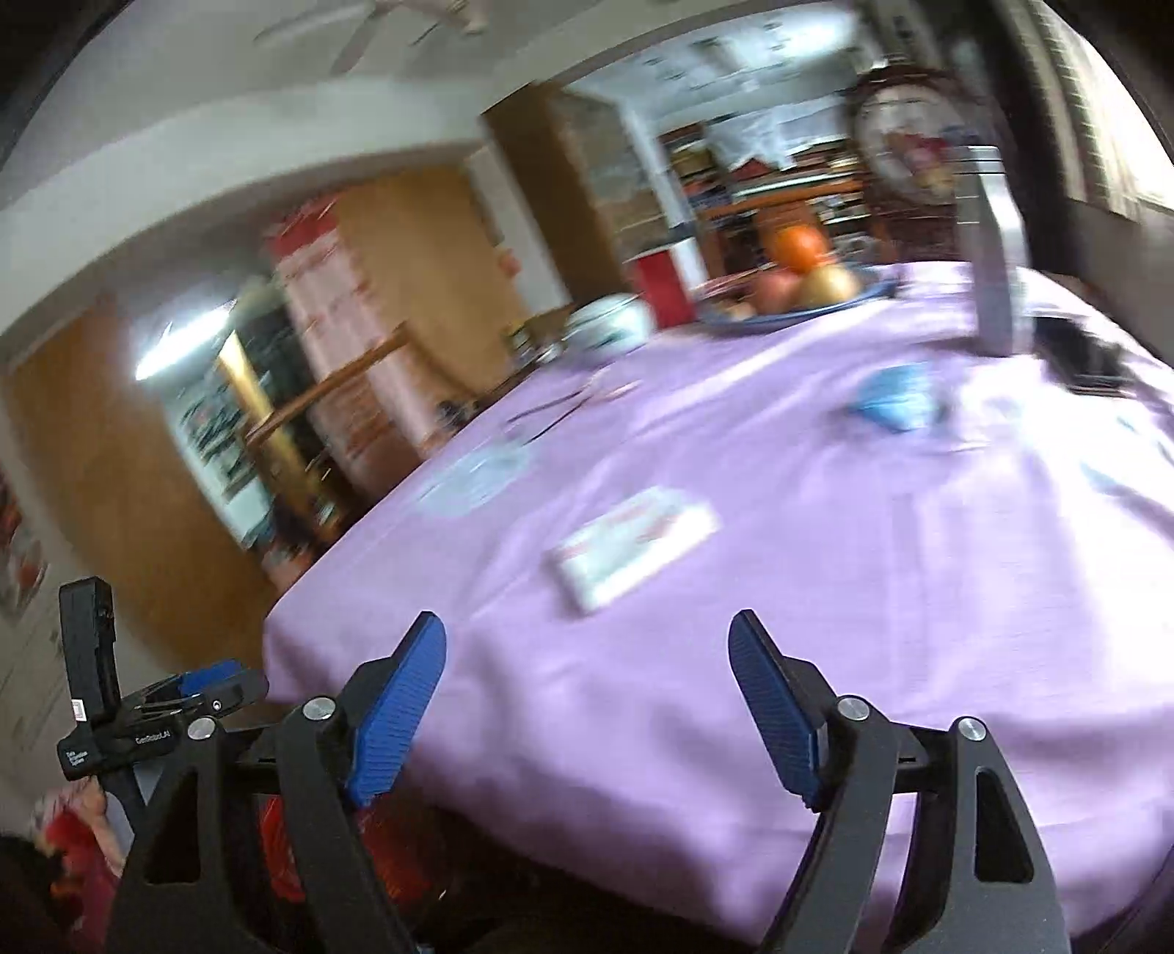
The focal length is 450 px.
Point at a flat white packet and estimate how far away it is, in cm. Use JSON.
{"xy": [632, 547], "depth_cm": 28.1}
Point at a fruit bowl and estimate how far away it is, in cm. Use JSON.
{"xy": [785, 285], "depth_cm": 54.0}
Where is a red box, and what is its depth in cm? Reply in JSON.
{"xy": [663, 283], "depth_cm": 69.6}
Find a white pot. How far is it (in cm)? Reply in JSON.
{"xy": [610, 319], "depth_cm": 65.7}
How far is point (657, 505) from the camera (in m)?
0.31
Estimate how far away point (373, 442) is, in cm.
100.2
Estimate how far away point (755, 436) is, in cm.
34.5
